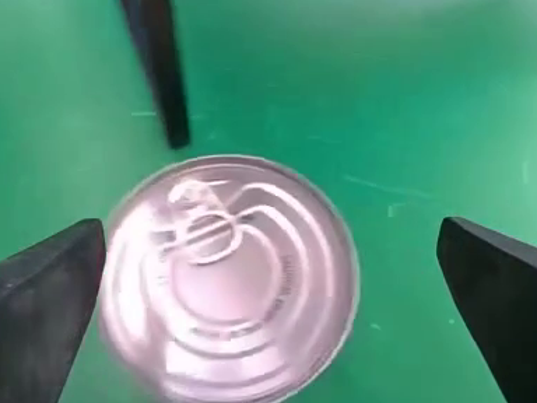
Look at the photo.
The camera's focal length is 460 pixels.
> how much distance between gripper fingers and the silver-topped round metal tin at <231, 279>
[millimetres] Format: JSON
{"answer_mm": 61}
